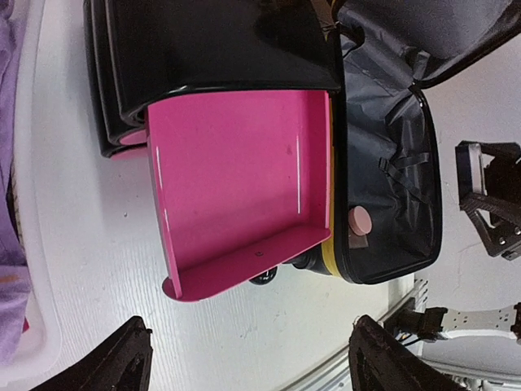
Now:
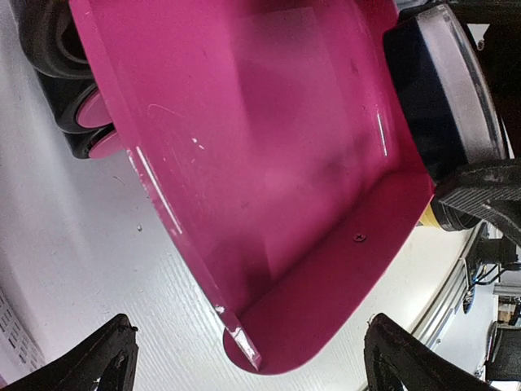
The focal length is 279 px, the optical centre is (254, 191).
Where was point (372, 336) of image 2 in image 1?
on the gripper
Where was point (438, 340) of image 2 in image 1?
[340, 385]
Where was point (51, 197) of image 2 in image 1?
[74, 174]
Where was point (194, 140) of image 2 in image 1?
[179, 173]
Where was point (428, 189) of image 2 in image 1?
[316, 239]
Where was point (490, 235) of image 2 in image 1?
[415, 309]
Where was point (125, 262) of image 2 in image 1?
[109, 234]
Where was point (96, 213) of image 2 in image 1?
[100, 195]
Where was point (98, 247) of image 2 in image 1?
[94, 217]
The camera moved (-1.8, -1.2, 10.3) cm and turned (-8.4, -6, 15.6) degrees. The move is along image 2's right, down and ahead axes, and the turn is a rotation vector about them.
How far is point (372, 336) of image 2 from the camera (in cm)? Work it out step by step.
In image 1: it moves with the camera, so can't triangulate
Depth ≈ 9.0 cm
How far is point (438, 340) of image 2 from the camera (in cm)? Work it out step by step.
In image 1: (340, 385)
Lens distortion: too large to triangulate
Depth ≈ 39.0 cm
